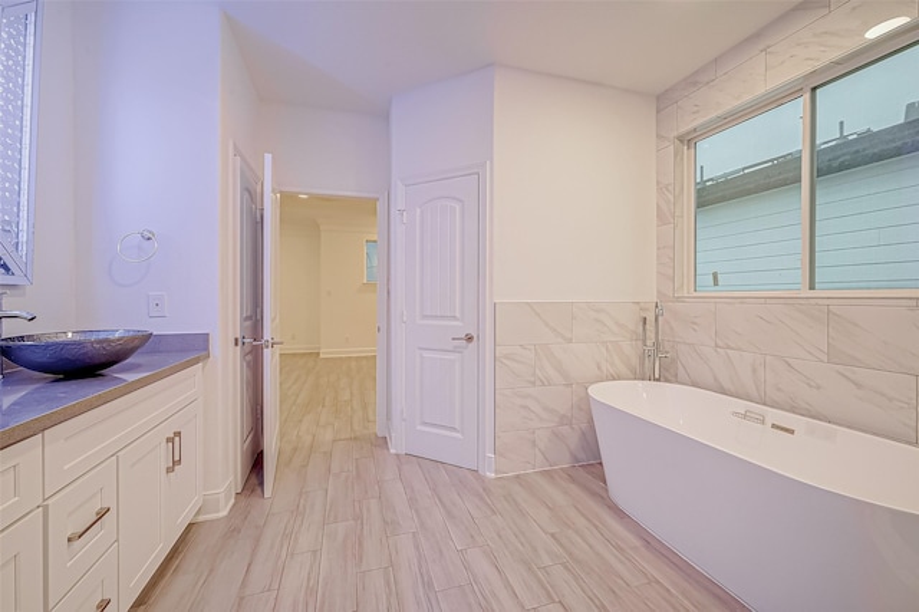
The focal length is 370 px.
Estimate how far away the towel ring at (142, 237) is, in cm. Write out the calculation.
Opposite edges: (116, 245), (158, 245)
Real span ≈ 22.0 cm
Span in pixels = 158 - 116 = 42 px
Distance = focal length × real span / span in pixels = 370 × 22.0 / 42 = 193.8 cm
